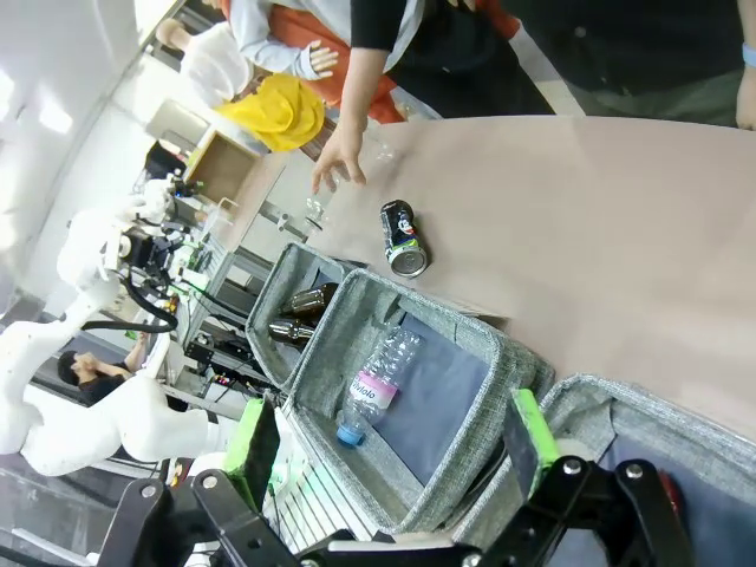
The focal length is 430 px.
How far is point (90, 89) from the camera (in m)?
3.236
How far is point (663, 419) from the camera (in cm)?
24.6
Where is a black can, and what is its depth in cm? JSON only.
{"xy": [404, 239], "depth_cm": 63.4}
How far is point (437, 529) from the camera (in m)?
0.409
